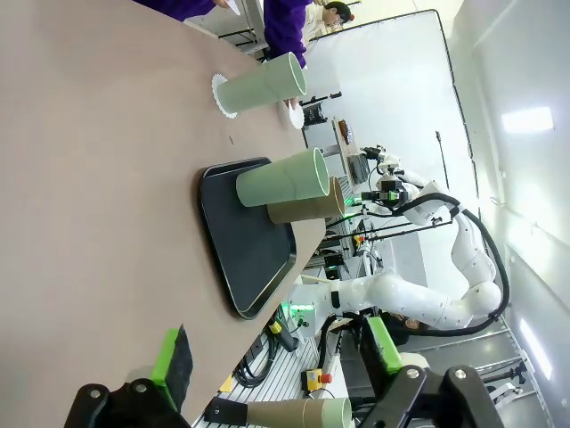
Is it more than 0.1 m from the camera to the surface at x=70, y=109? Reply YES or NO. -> YES
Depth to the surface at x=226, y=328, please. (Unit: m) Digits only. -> 0.47
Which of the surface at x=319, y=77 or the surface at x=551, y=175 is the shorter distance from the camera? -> surface at x=551, y=175
